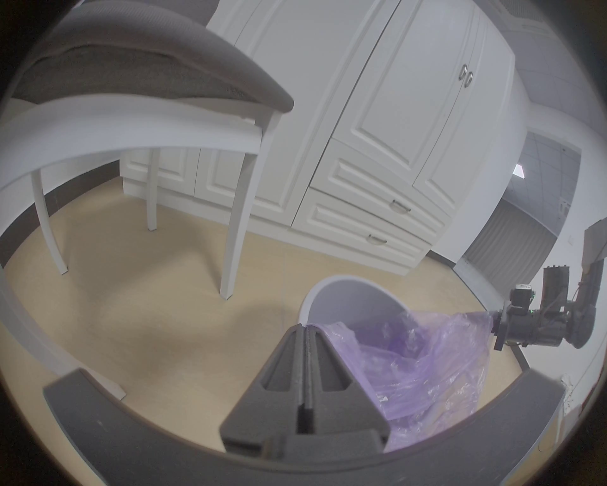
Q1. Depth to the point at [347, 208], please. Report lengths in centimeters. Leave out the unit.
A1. 63.3

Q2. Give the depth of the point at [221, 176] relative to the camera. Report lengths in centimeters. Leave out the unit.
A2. 51.7

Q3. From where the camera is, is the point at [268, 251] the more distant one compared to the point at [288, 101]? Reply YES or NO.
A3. YES

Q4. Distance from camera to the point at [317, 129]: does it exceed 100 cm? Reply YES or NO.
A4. NO

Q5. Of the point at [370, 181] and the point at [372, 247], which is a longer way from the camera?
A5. point at [372, 247]

